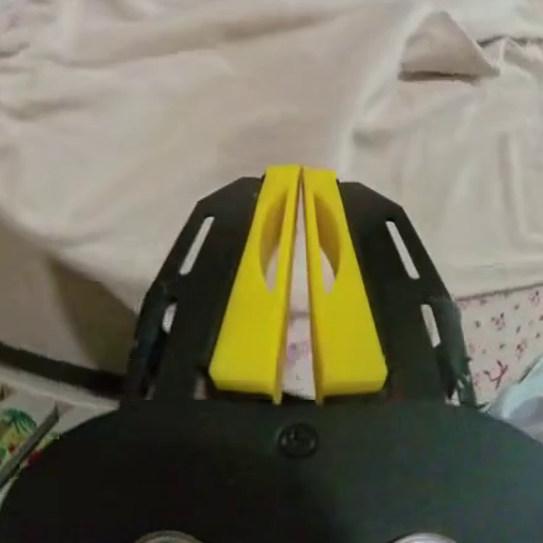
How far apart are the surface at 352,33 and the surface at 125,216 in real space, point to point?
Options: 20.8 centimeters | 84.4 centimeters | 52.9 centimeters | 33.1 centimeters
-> 20.8 centimeters
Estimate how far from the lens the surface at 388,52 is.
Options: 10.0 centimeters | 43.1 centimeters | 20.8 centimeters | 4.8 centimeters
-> 20.8 centimeters
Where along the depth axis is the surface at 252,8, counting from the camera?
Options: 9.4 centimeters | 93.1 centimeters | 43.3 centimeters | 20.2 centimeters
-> 20.2 centimeters
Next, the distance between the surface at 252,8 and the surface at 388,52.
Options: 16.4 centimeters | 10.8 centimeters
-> 10.8 centimeters
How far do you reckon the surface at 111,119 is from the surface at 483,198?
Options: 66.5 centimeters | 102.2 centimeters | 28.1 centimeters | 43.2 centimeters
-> 28.1 centimeters
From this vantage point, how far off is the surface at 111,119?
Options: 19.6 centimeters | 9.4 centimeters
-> 19.6 centimeters
